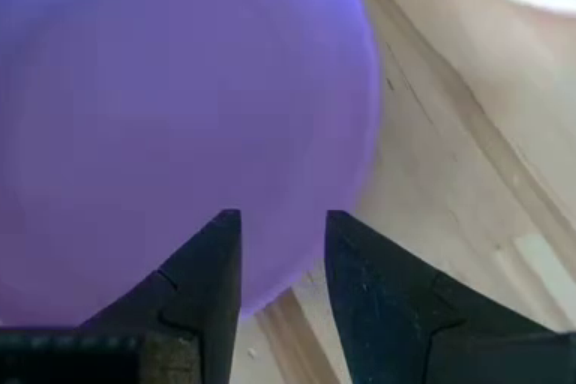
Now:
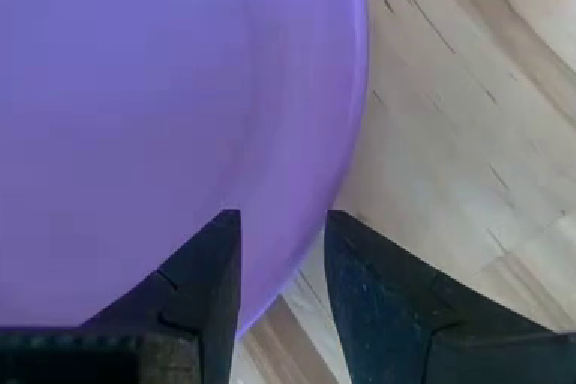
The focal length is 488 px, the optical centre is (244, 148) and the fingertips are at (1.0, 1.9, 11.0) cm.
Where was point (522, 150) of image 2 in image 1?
[473, 200]
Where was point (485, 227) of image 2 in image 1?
[443, 253]
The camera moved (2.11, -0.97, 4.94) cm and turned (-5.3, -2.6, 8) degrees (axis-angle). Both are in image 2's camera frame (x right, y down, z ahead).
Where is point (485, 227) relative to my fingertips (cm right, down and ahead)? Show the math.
Same point in image 1: (443, 253)
Lens distortion: small
Corrected for the turn = (443, 253) rotated by (5.3, 2.6, -8) degrees = (476, 178)
Shift in y = 178 - 227 = -49 px
Pixels from centre = 178 - 148 = 30 px
Depth = (focal length * move down - pixels from centre * move ahead) / shift = (488 * (-0.97) - 30 * 4.94) / (-49) = (-473.36 - 148.2) / (-49) = -621.56 / (-49) = 12.7 cm
Right of the camera = (x - centre x) * depth / focal length = (485 - 244) * 12.7 / 488 = 6.3 cm
Down from the camera = (y - centre y) * depth / focal length = (227 - 148) * 12.7 / 488 = 2.1 cm
From the fingertips = (right, down, depth) - fingertips = (6.3, 2.1, 12.7) - (1.0, 1.9, 11.0) = (5.3, 0.2, 1.7) cm
Would the fingertips close on that exact spot? no
